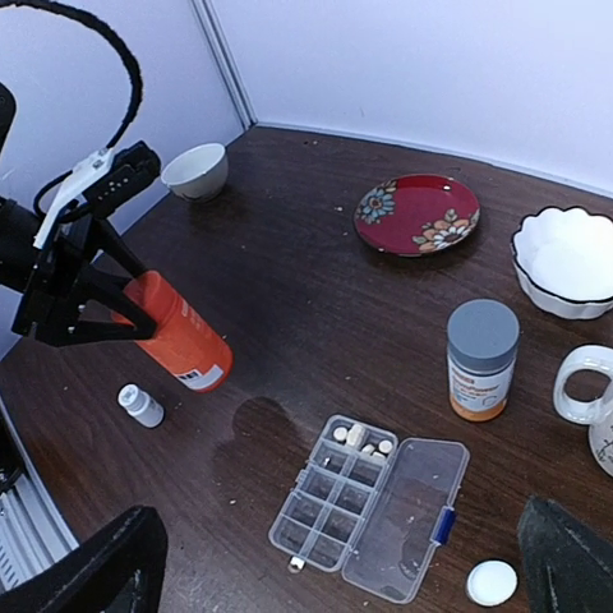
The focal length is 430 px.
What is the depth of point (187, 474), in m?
0.386
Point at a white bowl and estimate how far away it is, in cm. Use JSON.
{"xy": [575, 262], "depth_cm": 42.4}
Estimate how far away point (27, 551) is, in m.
0.349
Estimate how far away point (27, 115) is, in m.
0.535
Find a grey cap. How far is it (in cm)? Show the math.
Position in the image: (484, 328)
Endpoints: (448, 335), (519, 335)
Apparent size = 519 - 448 = 71 px
True size ≈ 5.0 cm
Depth = focal length · true size / apparent size = 430 · 5.0 / 71 = 30.3 cm
